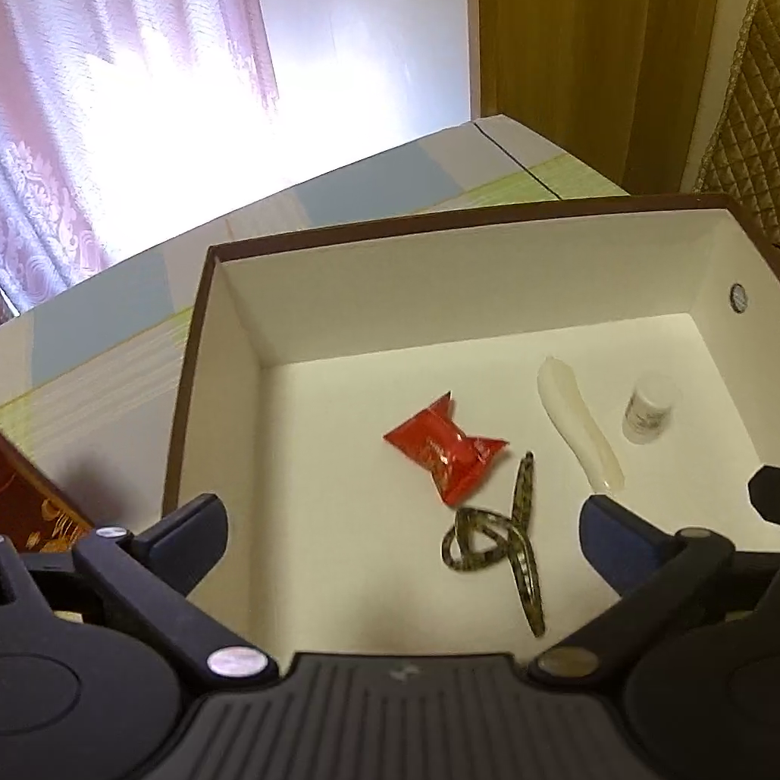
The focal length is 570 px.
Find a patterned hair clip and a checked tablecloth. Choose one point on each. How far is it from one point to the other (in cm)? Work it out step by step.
Patterned hair clip: at (504, 536), depth ≈ 30.2 cm
Checked tablecloth: at (100, 335), depth ≈ 44.6 cm
Difference in the image plane ≈ 34.5 cm
Depth difference = 44.6 - 30.2 = 14.4 cm
Straight-line distance = √(difference in the image plane² + depth difference²) = √(34.5² + 14.4²) = 37.4 cm
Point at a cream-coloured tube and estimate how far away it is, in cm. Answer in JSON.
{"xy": [577, 421], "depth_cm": 35.1}
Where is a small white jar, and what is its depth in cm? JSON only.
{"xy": [650, 407], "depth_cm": 31.2}
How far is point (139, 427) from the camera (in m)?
0.383
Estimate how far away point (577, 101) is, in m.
0.685
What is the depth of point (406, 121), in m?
0.792
